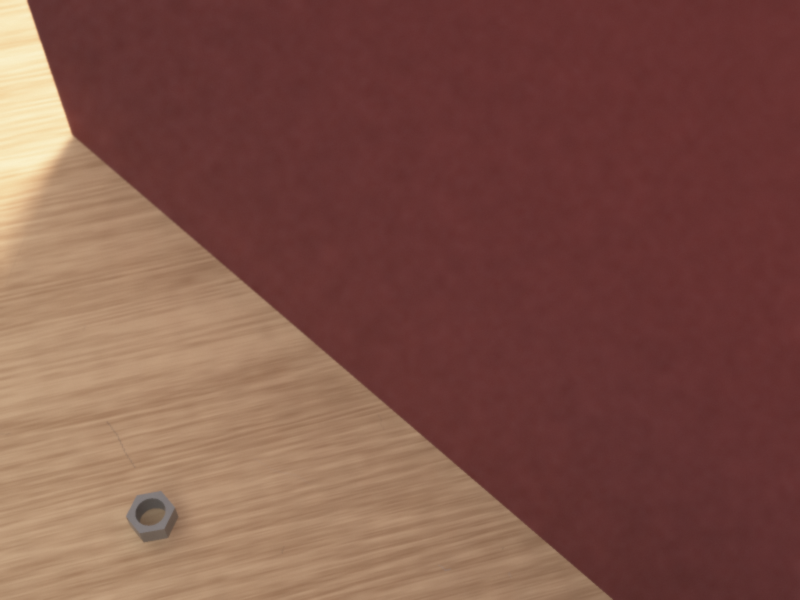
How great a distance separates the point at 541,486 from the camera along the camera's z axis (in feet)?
0.850

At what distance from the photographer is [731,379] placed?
0.605 feet

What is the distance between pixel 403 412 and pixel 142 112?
0.097m

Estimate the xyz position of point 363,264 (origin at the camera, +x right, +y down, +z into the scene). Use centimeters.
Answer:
(-0.8, -0.7, 25.8)

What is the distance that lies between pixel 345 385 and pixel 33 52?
6.13 inches

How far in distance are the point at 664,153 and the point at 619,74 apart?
0.041 ft

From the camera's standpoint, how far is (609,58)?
16.1 centimetres

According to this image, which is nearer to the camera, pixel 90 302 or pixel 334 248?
pixel 334 248

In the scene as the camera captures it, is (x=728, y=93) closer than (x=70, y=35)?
Yes

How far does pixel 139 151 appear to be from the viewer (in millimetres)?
318

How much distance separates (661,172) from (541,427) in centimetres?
8.6

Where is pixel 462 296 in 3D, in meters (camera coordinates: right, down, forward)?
(0.012, -0.001, 0.233)

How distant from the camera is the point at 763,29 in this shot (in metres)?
0.139

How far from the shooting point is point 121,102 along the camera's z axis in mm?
306

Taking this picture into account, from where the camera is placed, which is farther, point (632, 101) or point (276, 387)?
point (276, 387)

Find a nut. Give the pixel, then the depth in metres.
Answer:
(148,504), 0.280 metres

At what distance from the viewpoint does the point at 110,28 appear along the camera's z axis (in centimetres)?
28.2

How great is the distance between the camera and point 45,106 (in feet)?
1.179
